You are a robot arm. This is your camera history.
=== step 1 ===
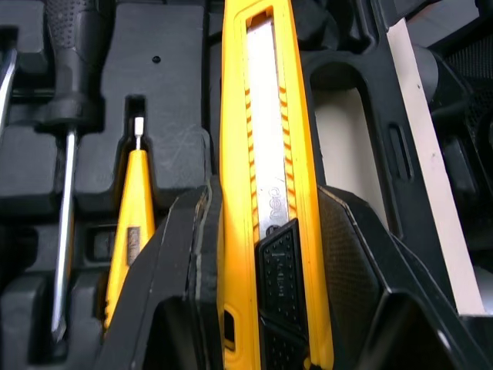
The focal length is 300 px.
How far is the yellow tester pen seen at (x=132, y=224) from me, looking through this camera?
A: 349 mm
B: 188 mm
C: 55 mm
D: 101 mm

D

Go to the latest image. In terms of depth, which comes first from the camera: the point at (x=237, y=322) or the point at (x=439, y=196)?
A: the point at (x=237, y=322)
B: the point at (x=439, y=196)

A

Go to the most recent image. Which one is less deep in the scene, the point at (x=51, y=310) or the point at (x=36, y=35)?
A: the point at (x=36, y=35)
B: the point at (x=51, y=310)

B

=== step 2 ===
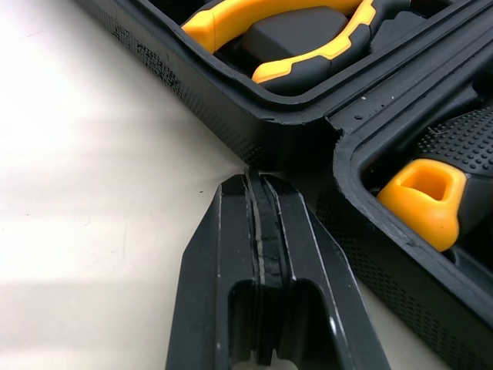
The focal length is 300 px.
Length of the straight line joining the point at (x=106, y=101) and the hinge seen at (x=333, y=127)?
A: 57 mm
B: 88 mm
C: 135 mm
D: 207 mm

B

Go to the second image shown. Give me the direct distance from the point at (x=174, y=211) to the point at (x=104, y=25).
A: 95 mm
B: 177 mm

A

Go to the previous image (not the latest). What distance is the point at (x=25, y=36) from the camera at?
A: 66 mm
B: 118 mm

B

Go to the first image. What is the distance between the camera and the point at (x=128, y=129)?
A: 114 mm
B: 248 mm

A

